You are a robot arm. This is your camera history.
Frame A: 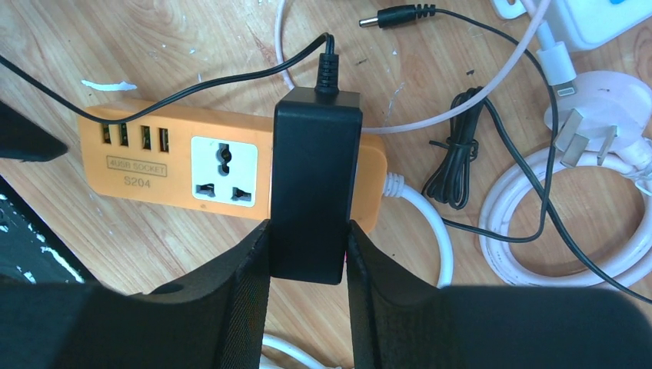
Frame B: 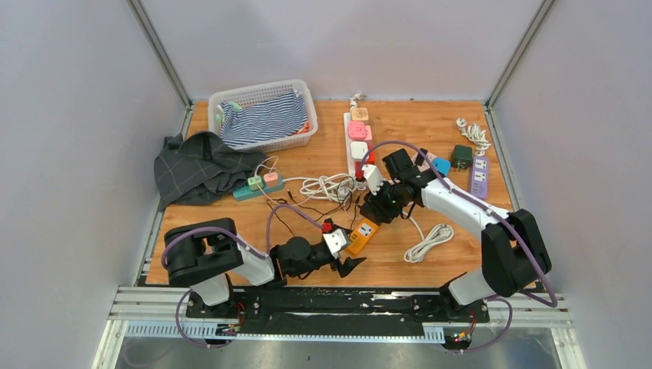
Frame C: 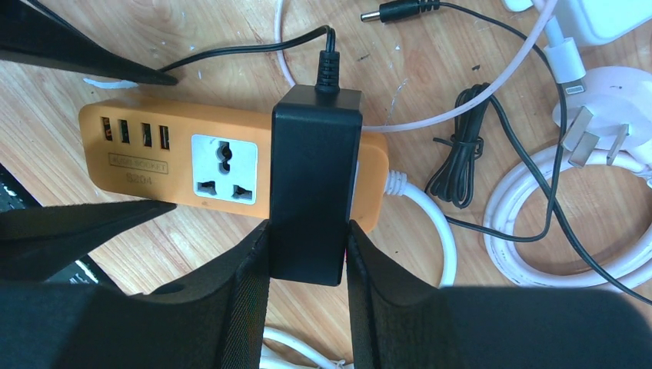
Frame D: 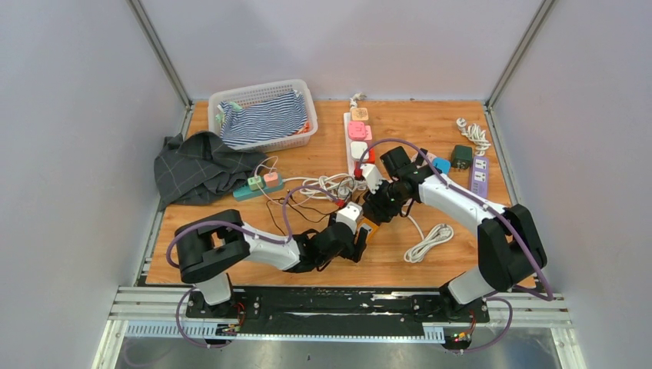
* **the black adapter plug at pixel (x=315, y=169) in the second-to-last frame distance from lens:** 11.4 centimetres.
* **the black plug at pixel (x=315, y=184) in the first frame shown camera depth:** 11.8 centimetres.
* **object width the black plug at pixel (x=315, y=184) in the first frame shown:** 2.9 centimetres.
